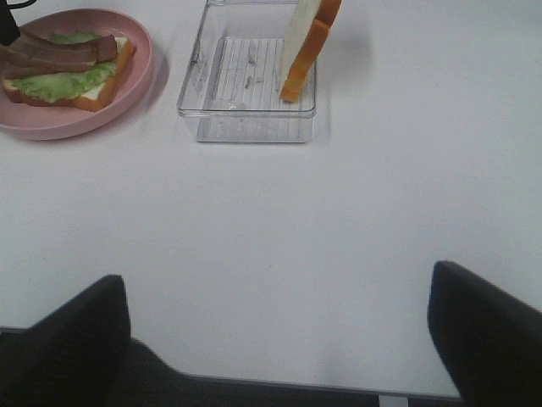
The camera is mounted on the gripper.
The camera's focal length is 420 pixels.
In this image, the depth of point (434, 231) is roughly 356 mm.
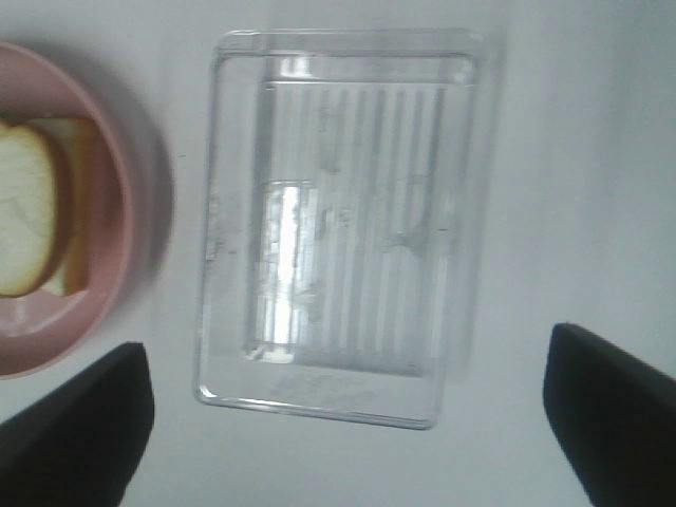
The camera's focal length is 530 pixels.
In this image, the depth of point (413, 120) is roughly 302 mm.
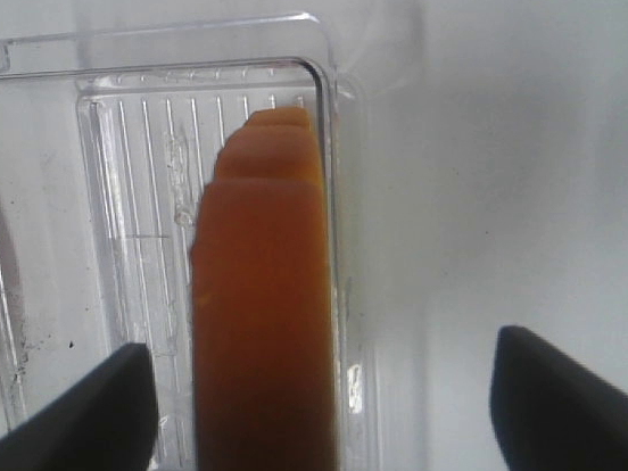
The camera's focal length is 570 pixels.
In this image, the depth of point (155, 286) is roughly 245 mm.
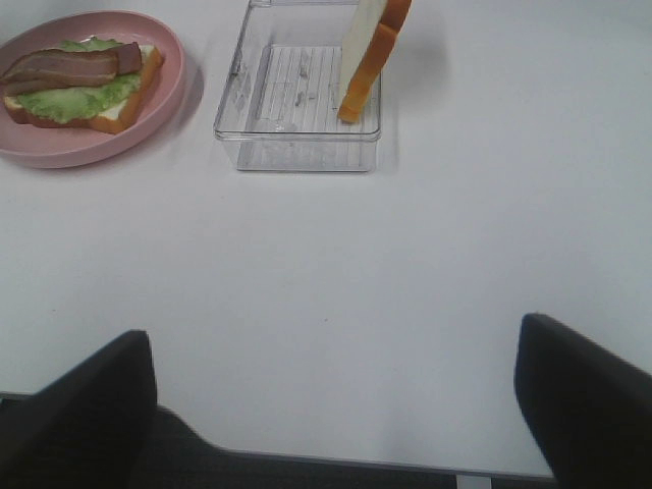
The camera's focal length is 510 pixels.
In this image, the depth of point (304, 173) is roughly 425 mm.
